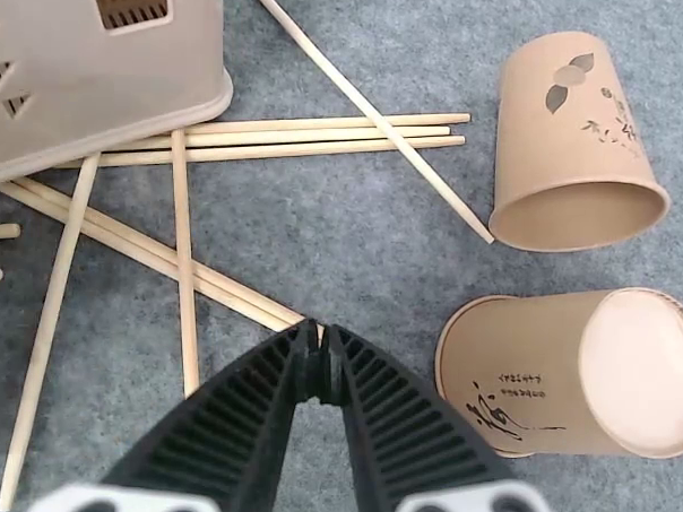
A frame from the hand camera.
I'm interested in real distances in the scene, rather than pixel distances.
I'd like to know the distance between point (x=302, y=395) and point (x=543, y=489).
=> 16.2 cm.
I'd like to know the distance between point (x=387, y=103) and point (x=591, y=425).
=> 18.0 cm.
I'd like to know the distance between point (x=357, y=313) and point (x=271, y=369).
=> 11.9 cm.
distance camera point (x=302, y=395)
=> 12.5 cm.
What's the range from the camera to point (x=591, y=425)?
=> 15.3 cm.
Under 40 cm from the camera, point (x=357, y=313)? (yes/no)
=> Yes.
